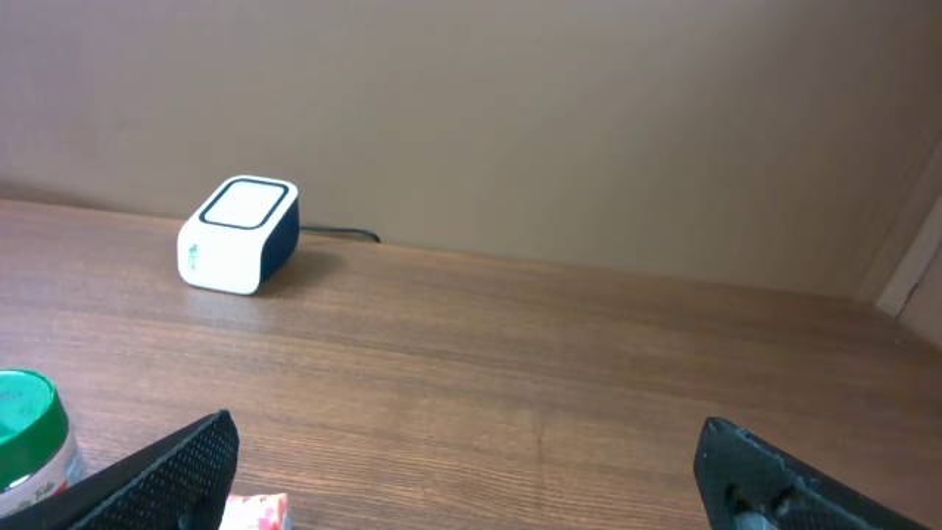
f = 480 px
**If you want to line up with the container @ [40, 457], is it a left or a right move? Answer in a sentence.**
Relative to the end effector, the container @ [40, 457] falls on the left.

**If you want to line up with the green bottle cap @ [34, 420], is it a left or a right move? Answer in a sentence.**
Relative to the end effector, the green bottle cap @ [34, 420] falls on the left.

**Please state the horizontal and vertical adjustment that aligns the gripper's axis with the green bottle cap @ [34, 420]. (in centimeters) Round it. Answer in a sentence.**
To line the gripper up with the green bottle cap @ [34, 420] in its own frame, it should move 19 cm to the left and 8 cm down.

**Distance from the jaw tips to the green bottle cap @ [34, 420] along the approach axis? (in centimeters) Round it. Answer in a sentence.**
Along the gripper's pointing direction, the green bottle cap @ [34, 420] lies ahead of the fingertips by 9 cm.

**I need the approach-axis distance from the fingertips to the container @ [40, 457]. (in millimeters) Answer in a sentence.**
In the pointing direction, the distance still to close between the jaws and the container @ [40, 457] is 86 mm.

